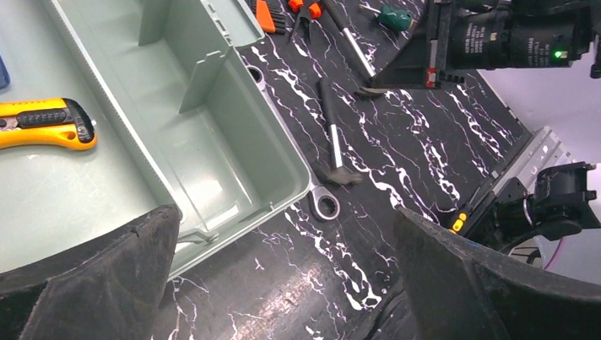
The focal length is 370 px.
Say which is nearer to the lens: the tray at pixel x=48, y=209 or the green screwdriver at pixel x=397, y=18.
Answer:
the tray
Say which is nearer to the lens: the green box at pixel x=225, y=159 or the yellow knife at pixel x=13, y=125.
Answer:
the yellow knife
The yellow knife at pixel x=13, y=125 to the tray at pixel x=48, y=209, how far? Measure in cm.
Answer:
approximately 5.9 cm
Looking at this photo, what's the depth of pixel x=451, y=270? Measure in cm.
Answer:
approximately 9.7 cm
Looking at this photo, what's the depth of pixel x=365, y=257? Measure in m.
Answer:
approximately 0.472 m
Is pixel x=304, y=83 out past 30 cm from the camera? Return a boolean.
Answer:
true
